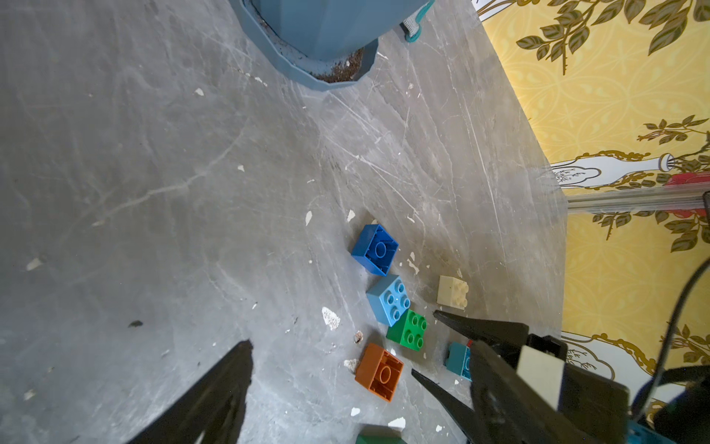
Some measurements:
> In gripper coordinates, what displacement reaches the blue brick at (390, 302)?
Move the gripper 3.1 centimeters right, 7.8 centimeters down and 10.4 centimeters forward.
